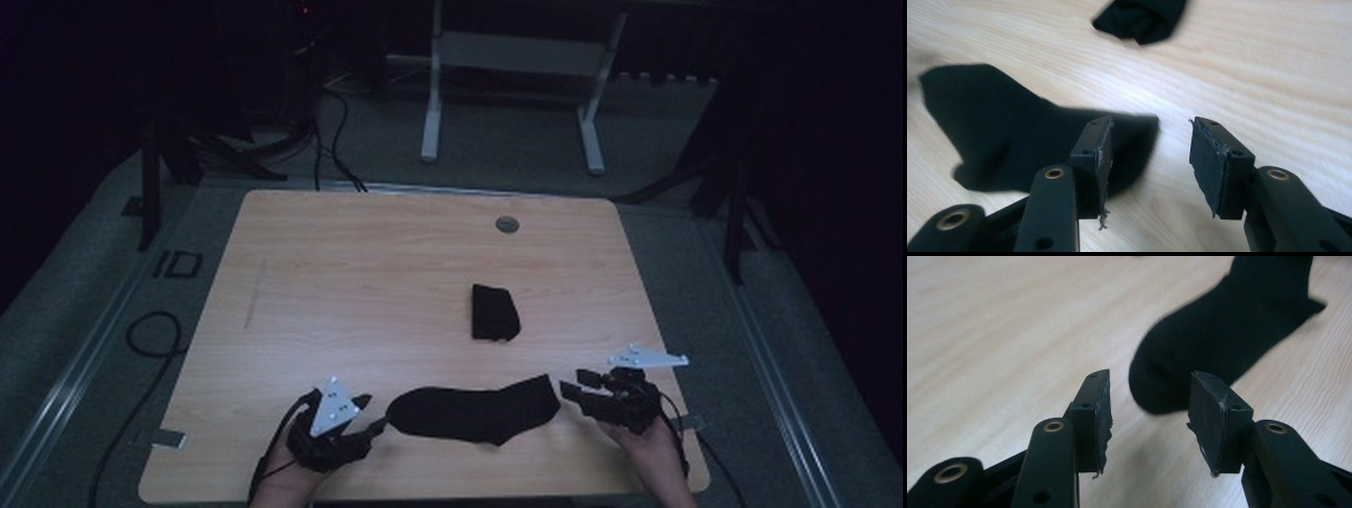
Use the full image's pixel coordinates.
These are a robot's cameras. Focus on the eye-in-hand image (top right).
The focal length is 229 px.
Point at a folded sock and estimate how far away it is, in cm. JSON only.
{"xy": [1143, 18], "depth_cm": 20.6}
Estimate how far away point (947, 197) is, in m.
0.176
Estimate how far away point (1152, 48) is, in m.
0.209
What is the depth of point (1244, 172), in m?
0.073
